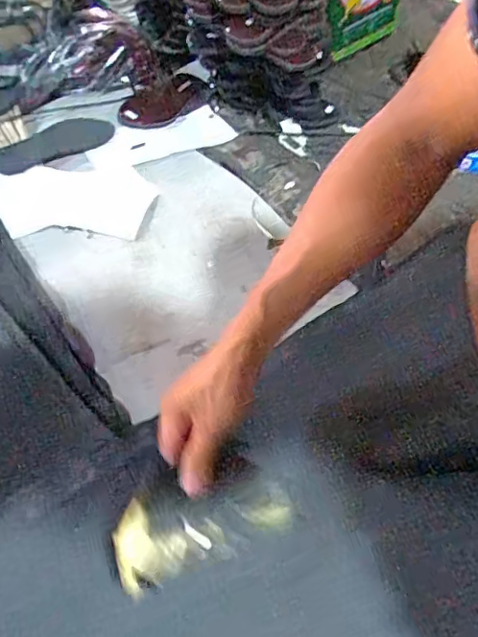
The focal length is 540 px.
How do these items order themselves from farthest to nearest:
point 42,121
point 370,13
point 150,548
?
point 370,13, point 42,121, point 150,548

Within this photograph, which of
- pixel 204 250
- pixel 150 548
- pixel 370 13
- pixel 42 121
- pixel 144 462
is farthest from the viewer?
pixel 370 13

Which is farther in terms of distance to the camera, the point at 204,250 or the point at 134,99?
the point at 134,99

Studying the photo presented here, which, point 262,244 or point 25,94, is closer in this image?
point 262,244

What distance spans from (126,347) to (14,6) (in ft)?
2.482

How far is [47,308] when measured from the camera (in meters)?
0.747

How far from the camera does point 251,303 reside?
45.2 centimetres

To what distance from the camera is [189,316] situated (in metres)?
0.769

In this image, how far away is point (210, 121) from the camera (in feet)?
3.474

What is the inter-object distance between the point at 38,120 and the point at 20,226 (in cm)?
29.2

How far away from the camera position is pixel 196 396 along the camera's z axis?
47.1cm

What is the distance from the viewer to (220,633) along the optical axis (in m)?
0.572

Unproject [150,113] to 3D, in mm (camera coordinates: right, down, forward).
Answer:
(-182, -419, 1086)

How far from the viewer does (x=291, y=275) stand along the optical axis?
0.454 m

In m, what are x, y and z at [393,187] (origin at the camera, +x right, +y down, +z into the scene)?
(0.122, -0.104, 0.420)

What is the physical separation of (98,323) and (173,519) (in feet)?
1.159

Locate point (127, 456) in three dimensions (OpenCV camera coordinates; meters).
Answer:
(-0.129, 0.157, 0.621)

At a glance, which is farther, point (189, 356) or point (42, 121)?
point (42, 121)

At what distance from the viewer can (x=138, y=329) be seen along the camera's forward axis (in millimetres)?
753

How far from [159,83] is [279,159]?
342mm

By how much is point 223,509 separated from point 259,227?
50.0 cm

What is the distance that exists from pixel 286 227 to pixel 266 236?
47 mm

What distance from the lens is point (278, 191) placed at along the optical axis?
94.2 cm
